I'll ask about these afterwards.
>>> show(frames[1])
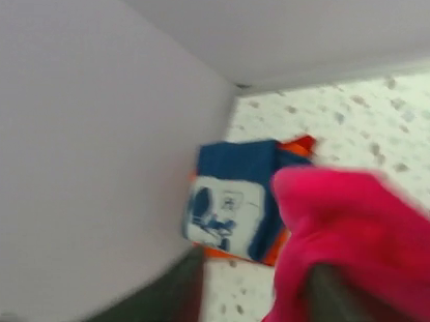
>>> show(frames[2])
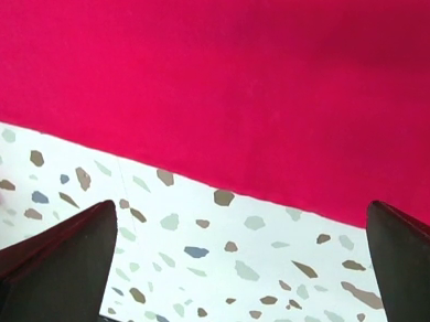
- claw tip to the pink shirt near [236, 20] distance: 9.4 centimeters
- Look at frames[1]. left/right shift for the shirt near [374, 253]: 4.2 centimeters to the right
